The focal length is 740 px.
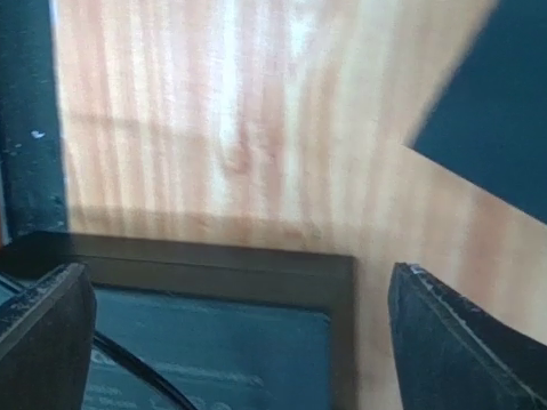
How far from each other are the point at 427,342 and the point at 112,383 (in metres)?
0.11

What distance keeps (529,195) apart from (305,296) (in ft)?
0.19

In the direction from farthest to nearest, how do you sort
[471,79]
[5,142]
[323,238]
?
[5,142], [323,238], [471,79]

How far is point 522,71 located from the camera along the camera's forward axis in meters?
0.15

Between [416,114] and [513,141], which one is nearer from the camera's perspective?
[513,141]

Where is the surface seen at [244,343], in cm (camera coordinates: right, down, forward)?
(-0.7, 3.4, 18.3)

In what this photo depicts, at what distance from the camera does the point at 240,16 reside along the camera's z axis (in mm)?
191

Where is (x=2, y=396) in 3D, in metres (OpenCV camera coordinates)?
(-0.036, 0.026, 0.097)

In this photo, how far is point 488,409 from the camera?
0.298 feet

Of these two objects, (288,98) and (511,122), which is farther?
(288,98)

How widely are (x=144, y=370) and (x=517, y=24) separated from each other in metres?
0.12

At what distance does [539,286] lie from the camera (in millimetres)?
194

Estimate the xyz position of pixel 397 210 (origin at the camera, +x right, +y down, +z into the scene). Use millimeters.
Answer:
(33, 1, 198)

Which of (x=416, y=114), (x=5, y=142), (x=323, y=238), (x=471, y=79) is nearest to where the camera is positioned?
(x=471, y=79)

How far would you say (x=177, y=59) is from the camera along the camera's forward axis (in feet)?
0.66

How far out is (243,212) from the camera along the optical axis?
0.21 meters

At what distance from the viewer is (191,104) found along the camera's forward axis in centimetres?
20.4

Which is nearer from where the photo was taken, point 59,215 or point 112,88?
point 112,88

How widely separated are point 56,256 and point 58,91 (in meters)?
0.05

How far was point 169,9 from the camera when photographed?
0.20m

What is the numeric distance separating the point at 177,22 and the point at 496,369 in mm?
136

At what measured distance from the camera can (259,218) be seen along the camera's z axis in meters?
0.21

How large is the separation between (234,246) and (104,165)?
46 mm
